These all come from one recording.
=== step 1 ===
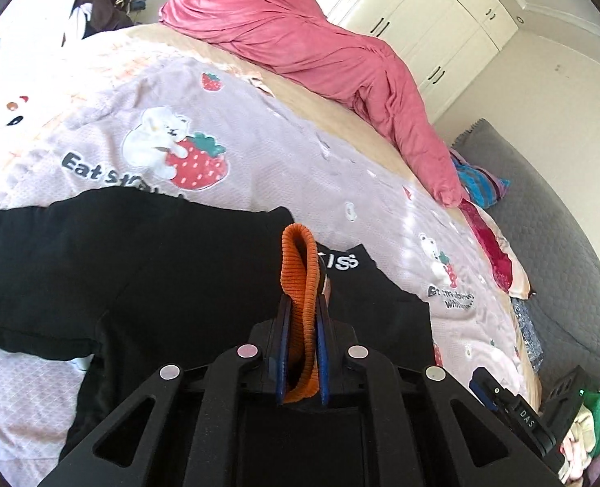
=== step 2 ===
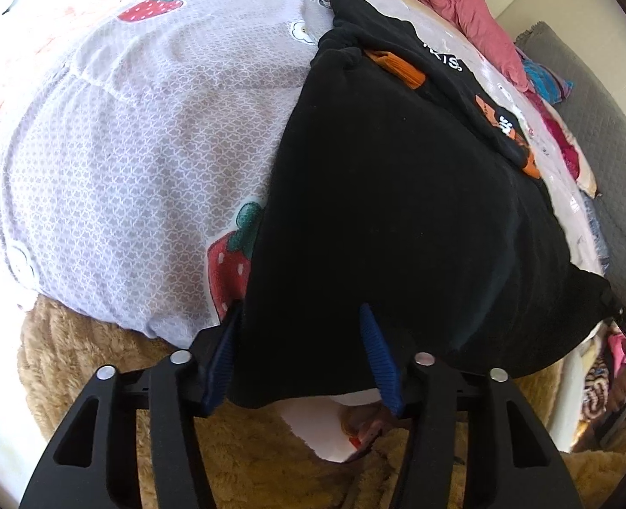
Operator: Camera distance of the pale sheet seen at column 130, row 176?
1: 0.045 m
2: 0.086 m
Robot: 2
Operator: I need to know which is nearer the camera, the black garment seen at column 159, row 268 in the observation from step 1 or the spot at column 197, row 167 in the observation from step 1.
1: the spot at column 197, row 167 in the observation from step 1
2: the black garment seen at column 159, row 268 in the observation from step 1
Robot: 2
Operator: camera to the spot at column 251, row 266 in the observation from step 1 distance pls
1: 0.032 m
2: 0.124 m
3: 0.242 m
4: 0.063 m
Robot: 3
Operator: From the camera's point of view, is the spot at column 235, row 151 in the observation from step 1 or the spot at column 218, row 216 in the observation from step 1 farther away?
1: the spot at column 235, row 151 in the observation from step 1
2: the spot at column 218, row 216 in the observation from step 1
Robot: 1
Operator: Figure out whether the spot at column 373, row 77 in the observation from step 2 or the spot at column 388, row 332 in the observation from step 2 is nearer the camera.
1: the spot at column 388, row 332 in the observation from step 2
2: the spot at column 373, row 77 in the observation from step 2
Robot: 1
